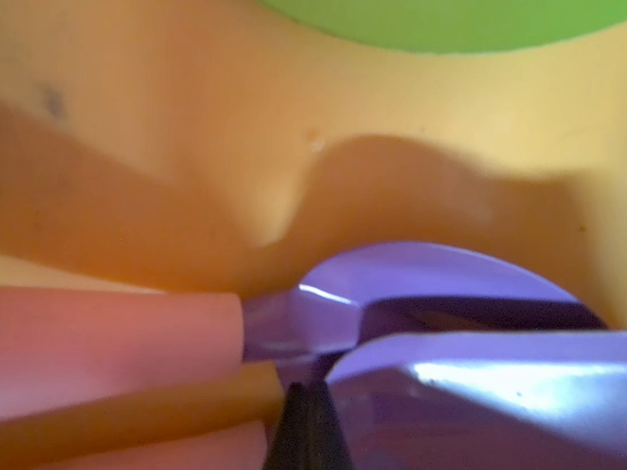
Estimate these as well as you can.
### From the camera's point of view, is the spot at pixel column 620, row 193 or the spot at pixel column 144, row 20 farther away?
The spot at pixel column 620, row 193

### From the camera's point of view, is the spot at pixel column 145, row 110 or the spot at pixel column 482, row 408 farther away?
The spot at pixel column 482, row 408

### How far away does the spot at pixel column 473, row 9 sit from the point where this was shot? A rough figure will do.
0.07 meters

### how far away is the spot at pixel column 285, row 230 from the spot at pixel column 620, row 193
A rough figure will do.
0.08 meters

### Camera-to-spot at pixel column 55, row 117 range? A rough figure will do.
0.08 meters

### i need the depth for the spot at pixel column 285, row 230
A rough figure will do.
0.09 meters

